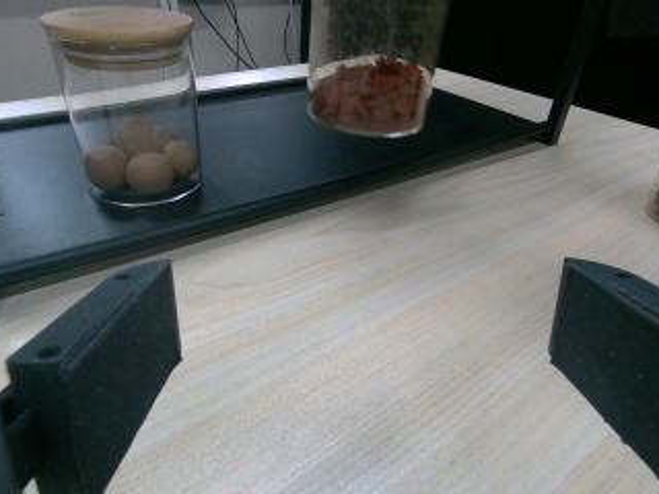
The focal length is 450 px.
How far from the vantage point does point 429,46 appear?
211 millimetres

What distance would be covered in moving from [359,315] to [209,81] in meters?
0.39

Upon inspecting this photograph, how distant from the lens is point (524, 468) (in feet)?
0.44

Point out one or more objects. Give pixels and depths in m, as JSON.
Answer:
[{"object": "carried jar", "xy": [371, 71], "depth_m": 0.209}, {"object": "tray", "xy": [264, 155], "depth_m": 0.299}]

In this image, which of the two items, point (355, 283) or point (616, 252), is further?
point (616, 252)

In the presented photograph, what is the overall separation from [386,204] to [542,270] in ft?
0.31

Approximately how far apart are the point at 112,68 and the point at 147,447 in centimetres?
15.9

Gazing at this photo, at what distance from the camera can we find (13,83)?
4.351 ft

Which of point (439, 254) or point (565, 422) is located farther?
point (439, 254)

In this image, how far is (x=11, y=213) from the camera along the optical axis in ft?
0.74

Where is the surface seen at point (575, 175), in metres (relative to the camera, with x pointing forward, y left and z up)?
(0.312, -0.172, 0.050)

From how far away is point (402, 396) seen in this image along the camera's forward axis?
0.15 metres

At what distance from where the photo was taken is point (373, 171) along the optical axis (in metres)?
0.27

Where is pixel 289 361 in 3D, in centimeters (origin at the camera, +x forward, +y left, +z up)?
(16.5, 1.5, -4.2)

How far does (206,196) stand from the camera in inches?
9.83

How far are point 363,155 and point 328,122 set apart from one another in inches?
3.14

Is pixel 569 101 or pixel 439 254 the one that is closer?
pixel 439 254

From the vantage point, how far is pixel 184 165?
237 millimetres
